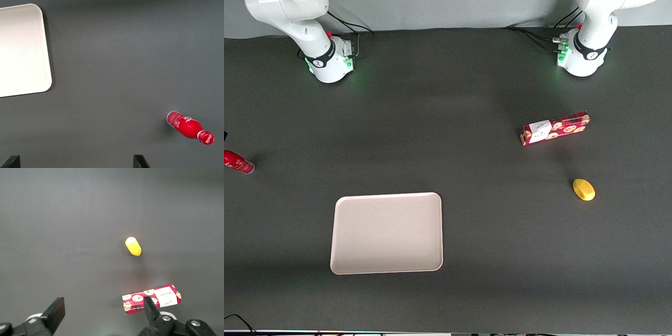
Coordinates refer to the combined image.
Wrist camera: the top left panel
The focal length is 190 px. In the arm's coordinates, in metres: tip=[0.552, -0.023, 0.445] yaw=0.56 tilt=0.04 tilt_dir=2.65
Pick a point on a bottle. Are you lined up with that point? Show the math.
Bottle: pixel (190, 129)
Where the gripper would land: (87, 96)
Gap right in the picture ~ 0.253 m
Gap up in the picture ~ -0.071 m
Picture right, in the arm's axes = (cos(yaw), sin(yaw)) = (cos(0.56), sin(0.56)) = (0.847, 0.531)
Picture up, in the arm's axes = (-sin(yaw), cos(yaw)) = (-0.531, 0.847)
Move = gap right * picture right + gap up * picture up = 0.253 * (0.847, 0.531) + (-0.071) * (-0.531, 0.847) = (0.252, 0.074) m
New position = tip + move = (0.552, -0.023) + (0.252, 0.074) = (0.804, 0.051) m
Length of the move = sqrt(0.252**2 + 0.074**2) = 0.263 m
Lined up (within 0.02 m)? 0.263 >= 0.02, so no
